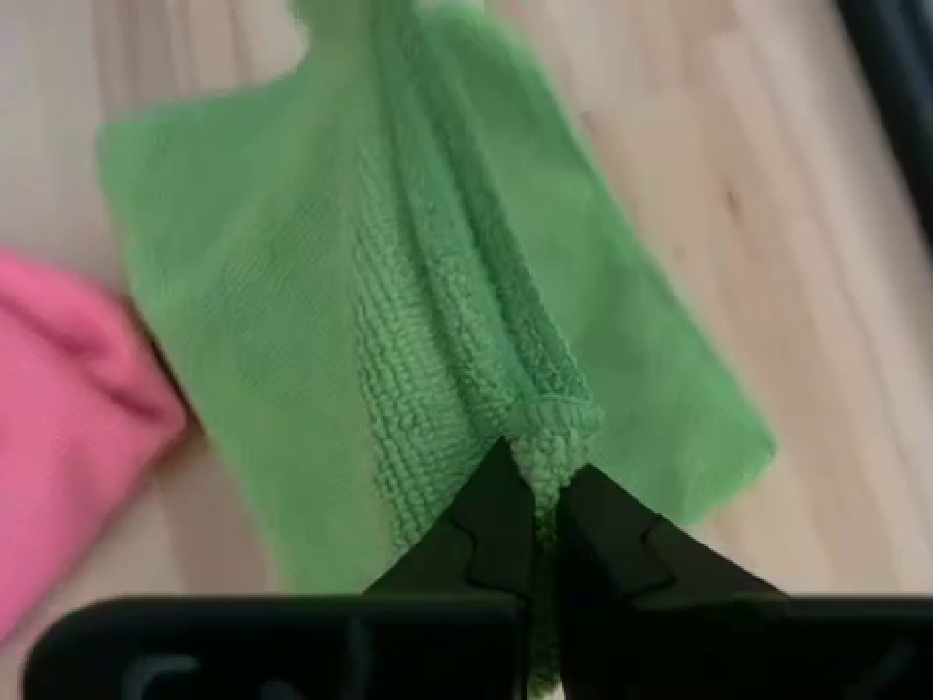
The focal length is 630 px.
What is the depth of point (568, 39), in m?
0.234
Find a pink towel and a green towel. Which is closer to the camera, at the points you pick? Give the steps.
Pink towel: at (67, 399), depth ~ 17.5 cm
Green towel: at (409, 304), depth ~ 11.3 cm
Comparison: 11.3 < 17.5
Closer: green towel
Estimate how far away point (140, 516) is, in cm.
19.5
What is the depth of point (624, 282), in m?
0.216
